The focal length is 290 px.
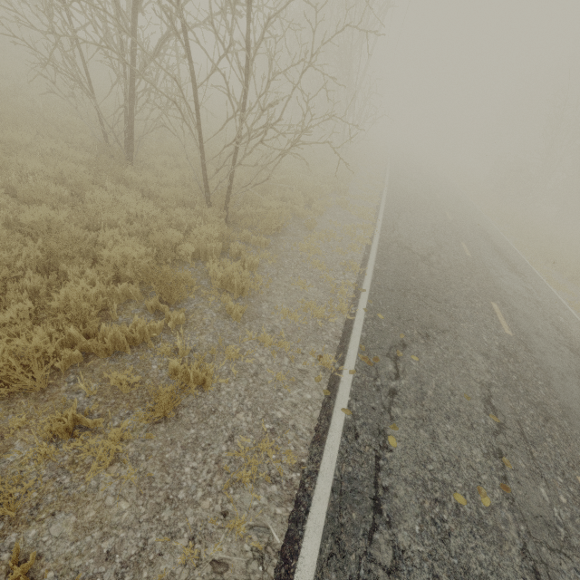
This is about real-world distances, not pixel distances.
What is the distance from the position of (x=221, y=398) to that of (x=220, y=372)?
0.40 meters

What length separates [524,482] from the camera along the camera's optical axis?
12.8 ft

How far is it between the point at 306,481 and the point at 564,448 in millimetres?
4387

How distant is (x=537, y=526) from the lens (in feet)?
11.4

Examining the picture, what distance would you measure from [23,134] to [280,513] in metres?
10.6

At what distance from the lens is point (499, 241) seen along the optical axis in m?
15.0

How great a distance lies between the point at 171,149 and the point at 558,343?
1324 centimetres

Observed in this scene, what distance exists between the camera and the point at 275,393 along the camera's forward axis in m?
4.16

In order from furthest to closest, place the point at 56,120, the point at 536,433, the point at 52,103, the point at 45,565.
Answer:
the point at 52,103 → the point at 56,120 → the point at 536,433 → the point at 45,565

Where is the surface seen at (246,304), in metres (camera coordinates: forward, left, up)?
(5.52, 0.82, -0.27)

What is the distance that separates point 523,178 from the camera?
25234 mm

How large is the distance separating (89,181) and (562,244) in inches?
1057

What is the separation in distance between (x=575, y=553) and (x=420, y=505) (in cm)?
189

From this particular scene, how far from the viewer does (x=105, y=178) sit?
7.43 meters

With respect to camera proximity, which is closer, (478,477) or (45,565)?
(45,565)

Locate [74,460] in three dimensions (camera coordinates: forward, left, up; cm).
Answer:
(288, 214, -170)

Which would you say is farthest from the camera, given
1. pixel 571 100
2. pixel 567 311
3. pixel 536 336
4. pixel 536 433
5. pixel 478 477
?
pixel 571 100

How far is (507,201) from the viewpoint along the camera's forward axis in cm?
3033

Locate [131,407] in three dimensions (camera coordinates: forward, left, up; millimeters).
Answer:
(3434, 1872, -1390)

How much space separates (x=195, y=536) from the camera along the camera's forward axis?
106 inches

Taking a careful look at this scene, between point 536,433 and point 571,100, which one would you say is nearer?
point 536,433

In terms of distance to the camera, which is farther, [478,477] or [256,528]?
[478,477]

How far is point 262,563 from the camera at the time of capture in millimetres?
2666
